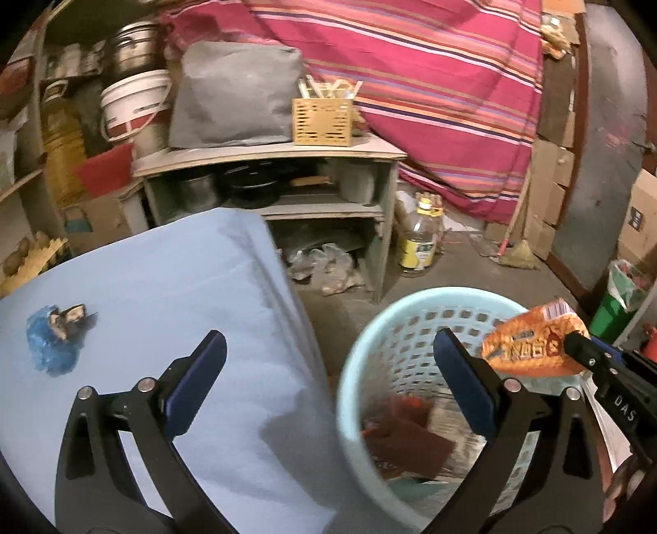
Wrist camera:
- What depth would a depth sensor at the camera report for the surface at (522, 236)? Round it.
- ~1.16 m
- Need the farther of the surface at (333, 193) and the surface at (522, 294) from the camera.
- the surface at (522, 294)
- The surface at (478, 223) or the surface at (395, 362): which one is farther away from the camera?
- the surface at (478, 223)
